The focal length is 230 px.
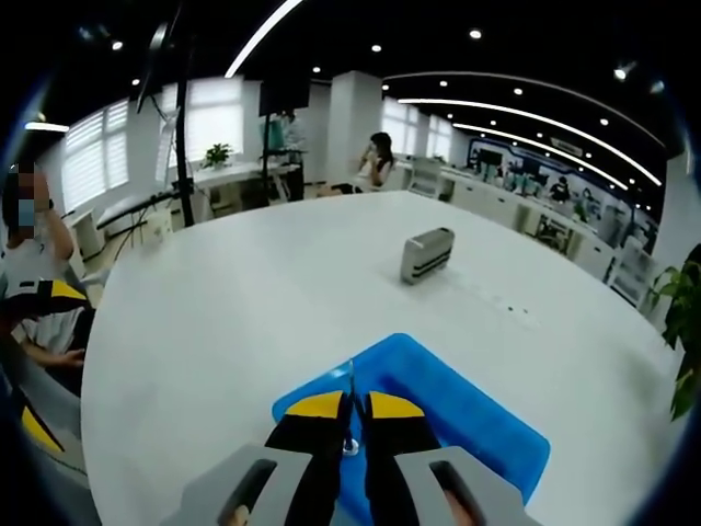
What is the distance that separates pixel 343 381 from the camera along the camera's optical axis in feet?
0.517

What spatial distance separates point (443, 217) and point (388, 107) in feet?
18.083

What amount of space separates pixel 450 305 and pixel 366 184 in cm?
208.4

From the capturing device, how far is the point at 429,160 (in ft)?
8.120

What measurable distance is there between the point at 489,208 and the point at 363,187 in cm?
136.2

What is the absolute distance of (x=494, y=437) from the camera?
12.3 centimetres

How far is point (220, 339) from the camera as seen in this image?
0.225 m

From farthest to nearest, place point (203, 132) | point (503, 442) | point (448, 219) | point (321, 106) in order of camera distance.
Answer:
point (321, 106) > point (203, 132) > point (448, 219) > point (503, 442)

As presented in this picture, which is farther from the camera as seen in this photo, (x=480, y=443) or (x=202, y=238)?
(x=202, y=238)

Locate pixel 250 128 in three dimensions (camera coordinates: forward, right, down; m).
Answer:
(3.336, -1.918, -2.844)

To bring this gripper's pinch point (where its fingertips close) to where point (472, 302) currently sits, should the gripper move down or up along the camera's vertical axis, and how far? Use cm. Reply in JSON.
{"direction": "up", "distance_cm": 2.9}

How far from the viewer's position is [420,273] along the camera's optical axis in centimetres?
33.9

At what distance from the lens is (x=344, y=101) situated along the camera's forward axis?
3174 mm

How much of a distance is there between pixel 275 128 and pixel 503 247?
1.665 m

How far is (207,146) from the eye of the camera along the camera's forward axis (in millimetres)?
3017

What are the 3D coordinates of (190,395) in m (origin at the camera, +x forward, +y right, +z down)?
(0.160, -0.154, 0.108)

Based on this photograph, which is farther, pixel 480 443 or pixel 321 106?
pixel 321 106

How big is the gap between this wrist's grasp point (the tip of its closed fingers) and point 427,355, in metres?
0.069

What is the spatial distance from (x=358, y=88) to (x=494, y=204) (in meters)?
3.039

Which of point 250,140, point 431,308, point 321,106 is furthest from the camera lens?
point 321,106

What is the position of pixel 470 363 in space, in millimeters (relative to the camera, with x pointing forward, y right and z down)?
(221, 129, 90)

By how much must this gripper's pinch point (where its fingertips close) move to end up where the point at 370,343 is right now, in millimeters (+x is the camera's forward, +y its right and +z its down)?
(118, 15, 5)

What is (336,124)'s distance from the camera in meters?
3.518

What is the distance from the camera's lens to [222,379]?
0.183 metres

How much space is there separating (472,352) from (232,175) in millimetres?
2107

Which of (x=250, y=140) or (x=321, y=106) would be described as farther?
(x=321, y=106)

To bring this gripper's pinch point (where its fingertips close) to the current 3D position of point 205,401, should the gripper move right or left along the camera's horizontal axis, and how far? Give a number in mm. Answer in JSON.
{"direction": "left", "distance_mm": 138}
